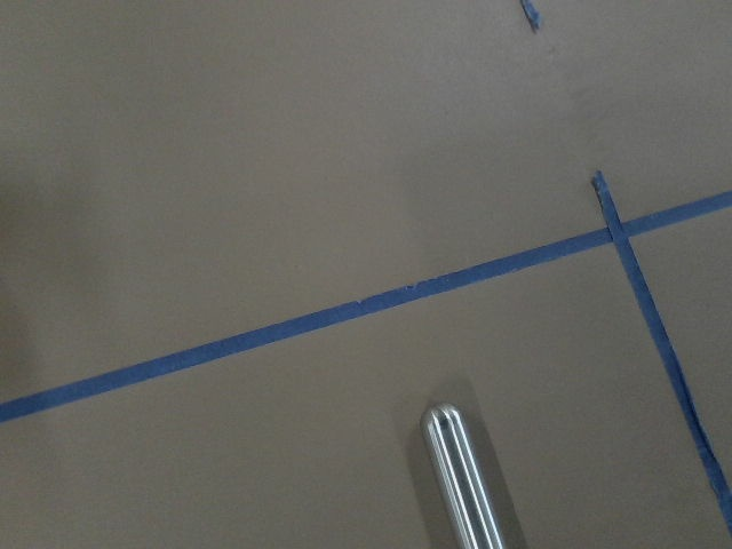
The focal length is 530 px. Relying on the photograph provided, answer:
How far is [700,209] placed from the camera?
336 millimetres

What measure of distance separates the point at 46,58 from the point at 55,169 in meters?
0.072

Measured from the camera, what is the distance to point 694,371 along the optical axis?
31.5 centimetres

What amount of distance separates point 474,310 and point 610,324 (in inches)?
3.26

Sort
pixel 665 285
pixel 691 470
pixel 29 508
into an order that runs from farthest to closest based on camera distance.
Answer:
1. pixel 665 285
2. pixel 691 470
3. pixel 29 508

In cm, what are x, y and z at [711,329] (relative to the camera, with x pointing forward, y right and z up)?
(32.2, 20.9, -3.2)

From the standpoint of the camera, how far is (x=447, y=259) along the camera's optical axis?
31.6 centimetres

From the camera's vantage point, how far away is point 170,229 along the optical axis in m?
0.305

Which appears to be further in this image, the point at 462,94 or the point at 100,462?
the point at 462,94

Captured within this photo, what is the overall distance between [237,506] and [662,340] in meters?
0.261

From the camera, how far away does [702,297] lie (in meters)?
0.325

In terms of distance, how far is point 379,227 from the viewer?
0.316 meters

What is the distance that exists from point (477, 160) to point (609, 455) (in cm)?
18.9

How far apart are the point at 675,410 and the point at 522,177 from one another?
0.537ft

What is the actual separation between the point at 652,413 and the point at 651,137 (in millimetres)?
174

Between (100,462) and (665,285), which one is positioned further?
(665,285)

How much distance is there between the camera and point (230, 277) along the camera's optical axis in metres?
0.303

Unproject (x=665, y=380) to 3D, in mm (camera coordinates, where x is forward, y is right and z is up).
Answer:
(312, 175, -60)

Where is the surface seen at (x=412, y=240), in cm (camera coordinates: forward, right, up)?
(31.6, 2.7, 2.2)

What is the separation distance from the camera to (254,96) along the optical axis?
12.81 inches

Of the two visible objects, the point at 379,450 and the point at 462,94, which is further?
the point at 462,94

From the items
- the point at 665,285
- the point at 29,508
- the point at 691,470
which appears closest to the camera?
the point at 29,508

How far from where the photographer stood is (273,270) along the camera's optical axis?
306 mm
